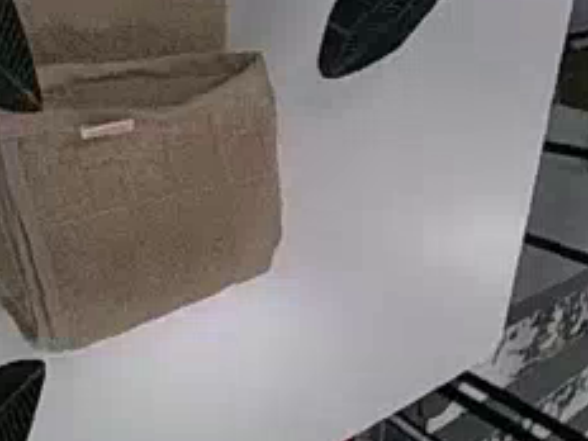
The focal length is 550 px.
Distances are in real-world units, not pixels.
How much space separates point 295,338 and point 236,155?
0.23 meters

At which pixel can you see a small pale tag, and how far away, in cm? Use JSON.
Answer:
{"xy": [107, 130], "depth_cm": 29.8}

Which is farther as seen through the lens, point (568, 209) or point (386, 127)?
point (568, 209)

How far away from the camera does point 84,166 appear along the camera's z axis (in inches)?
11.91

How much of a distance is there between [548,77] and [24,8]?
59.3cm

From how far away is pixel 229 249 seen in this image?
14.41 inches

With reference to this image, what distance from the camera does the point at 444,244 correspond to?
2.106ft

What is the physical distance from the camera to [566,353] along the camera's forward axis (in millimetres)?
3461

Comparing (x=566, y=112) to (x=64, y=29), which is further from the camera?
(x=566, y=112)

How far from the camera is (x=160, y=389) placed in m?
0.44

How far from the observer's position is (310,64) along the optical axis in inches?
17.18

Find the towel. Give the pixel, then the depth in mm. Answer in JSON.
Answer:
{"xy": [150, 198], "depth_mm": 329}

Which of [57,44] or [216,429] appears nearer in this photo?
[57,44]

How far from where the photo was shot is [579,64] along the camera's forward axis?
6.711 ft

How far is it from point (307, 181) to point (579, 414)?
169.45 inches

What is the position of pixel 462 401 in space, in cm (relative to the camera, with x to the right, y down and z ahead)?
(69.7, 75.6, 232.1)

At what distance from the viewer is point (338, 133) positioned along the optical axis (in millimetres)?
478

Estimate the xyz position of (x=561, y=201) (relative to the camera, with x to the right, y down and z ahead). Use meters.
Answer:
(1.309, -0.092, 2.802)

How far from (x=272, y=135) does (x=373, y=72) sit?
0.530ft
